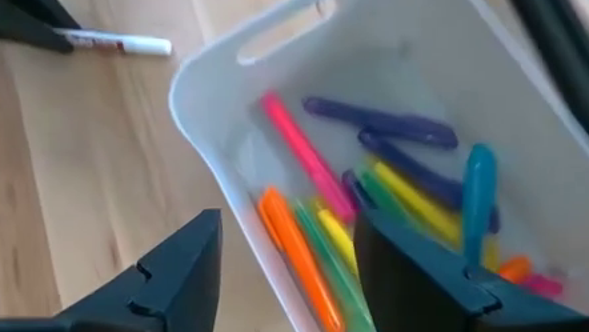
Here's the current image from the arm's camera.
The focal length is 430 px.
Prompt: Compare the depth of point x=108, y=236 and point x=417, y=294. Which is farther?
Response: Point x=108, y=236.

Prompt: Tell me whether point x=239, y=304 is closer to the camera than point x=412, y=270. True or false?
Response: False.

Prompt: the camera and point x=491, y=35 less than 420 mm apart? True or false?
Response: True.

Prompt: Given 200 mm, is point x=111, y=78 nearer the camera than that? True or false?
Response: False.

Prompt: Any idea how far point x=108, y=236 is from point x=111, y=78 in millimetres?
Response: 104 mm.

